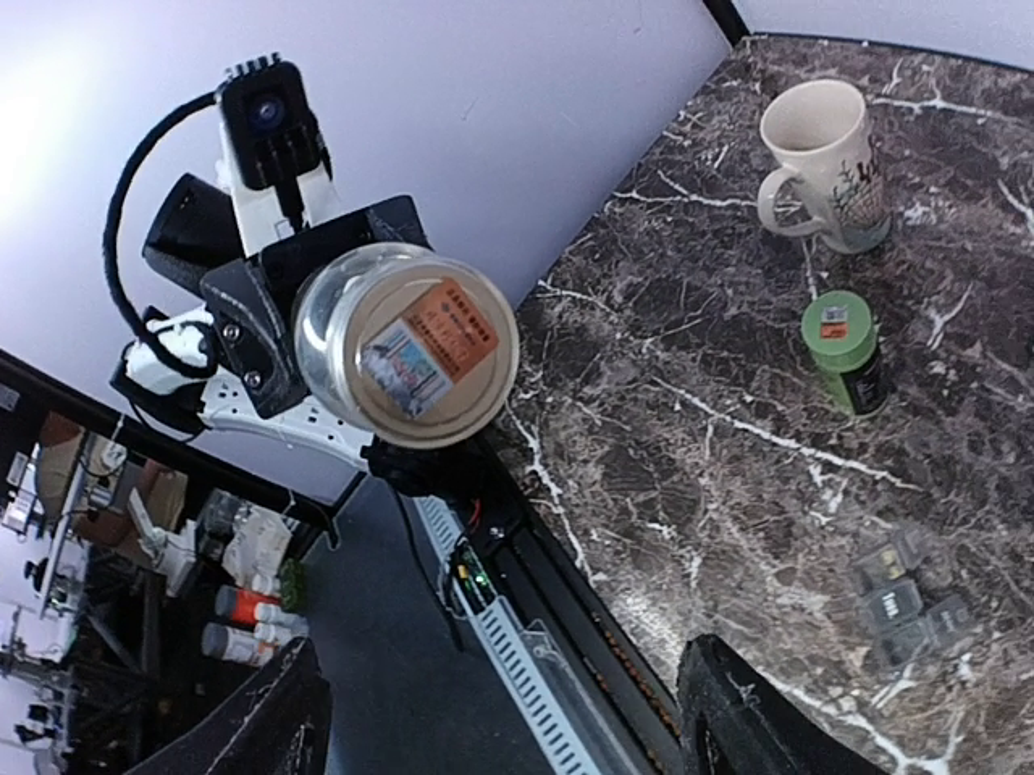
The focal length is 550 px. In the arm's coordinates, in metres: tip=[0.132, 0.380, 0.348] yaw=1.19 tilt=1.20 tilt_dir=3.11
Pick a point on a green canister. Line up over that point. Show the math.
Green canister: pixel (837, 330)
Where the gripper would land: (827, 680)
Offset right in the image ~ 0.081 m
Offset up in the image ~ 0.199 m
Image right, in the arm's axes = (cos(yaw), sin(yaw)) = (cos(1.19), sin(1.19)) = (0.372, 0.928)
Image up, in the arm's axes = (-sin(yaw), cos(yaw)) = (-0.928, 0.372)
Move = offset right * image right + offset up * image up = 0.081 * (0.372, 0.928) + 0.199 * (-0.928, 0.372) = (-0.155, 0.149) m
Target = tip + move = (0.132, 0.380) + (-0.155, 0.149) = (-0.023, 0.529) m
Length of the move = sqrt((-0.155)**2 + 0.149**2) = 0.215 m
Lined up already (within 0.02 m)? 0.215 >= 0.02, so no
